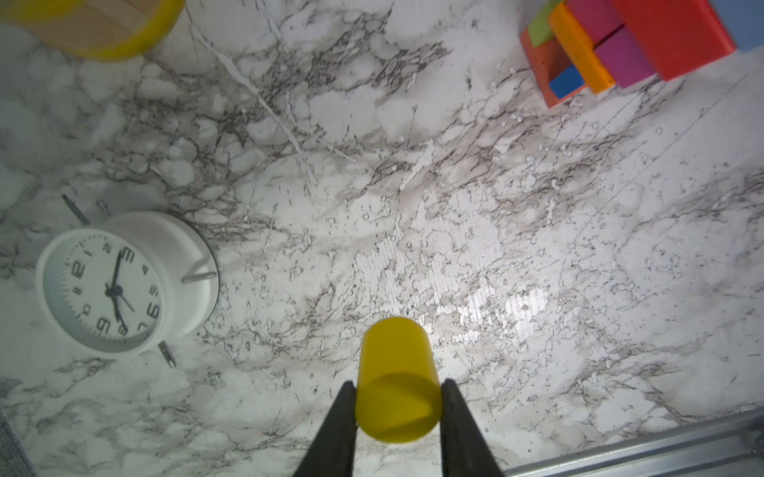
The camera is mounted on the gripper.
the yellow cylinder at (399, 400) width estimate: 2.7 centimeters.
